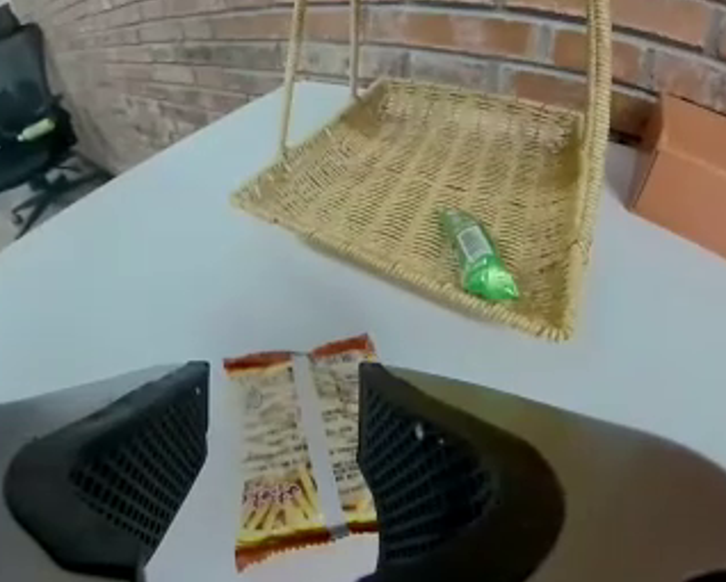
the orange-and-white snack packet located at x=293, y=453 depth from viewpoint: 14.6 cm
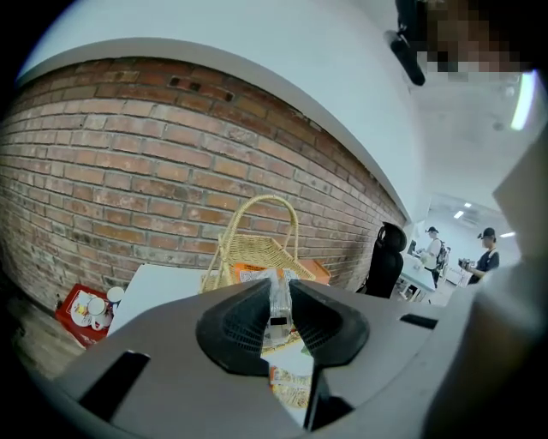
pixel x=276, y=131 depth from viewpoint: 42.5 cm
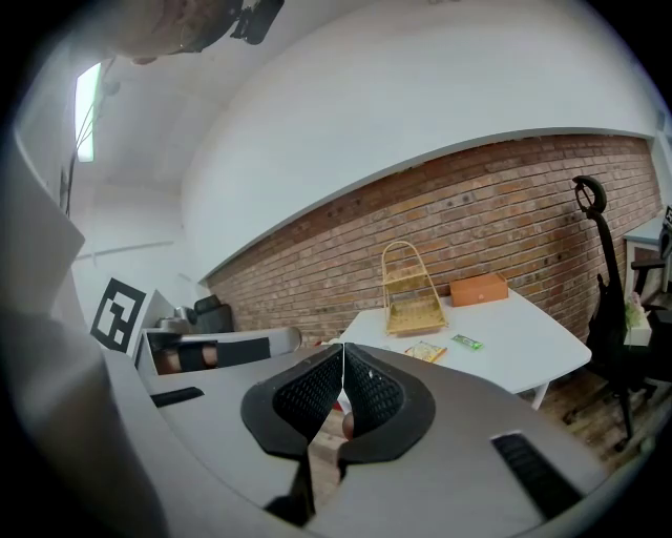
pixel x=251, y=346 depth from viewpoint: 10.0 cm
